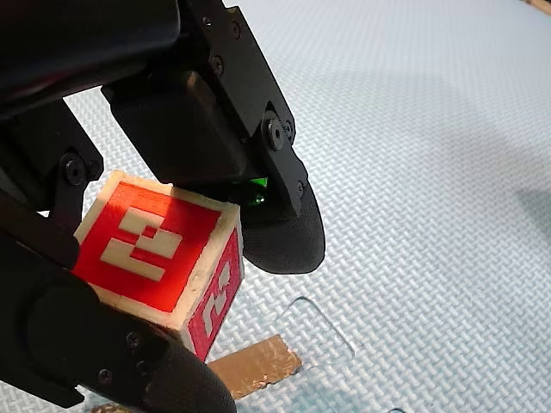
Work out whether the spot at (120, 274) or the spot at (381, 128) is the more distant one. The spot at (381, 128).
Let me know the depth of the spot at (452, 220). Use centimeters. 24.2 cm.
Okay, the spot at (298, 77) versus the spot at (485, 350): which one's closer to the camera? The spot at (485, 350).
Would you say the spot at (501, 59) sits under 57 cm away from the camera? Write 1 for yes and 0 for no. 1
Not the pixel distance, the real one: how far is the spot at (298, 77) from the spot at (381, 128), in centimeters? 7.0 cm.
